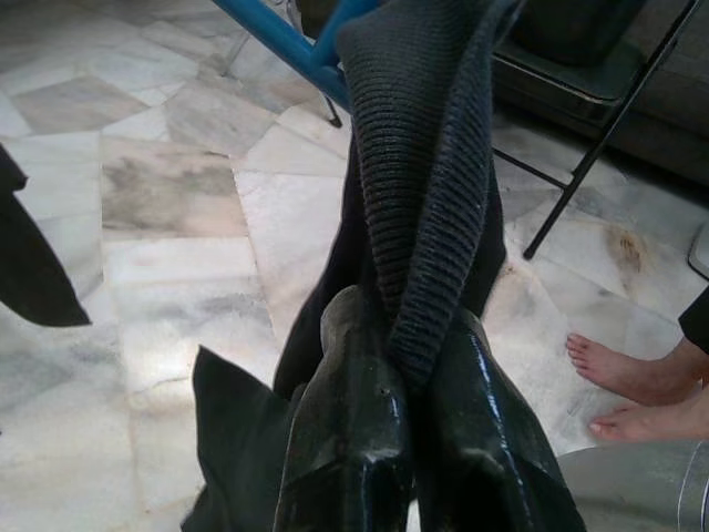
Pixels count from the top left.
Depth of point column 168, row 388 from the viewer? Roughly 83.5 cm.
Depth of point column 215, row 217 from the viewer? Roughly 109.2 cm.
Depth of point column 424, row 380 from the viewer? Roughly 6.3 cm.
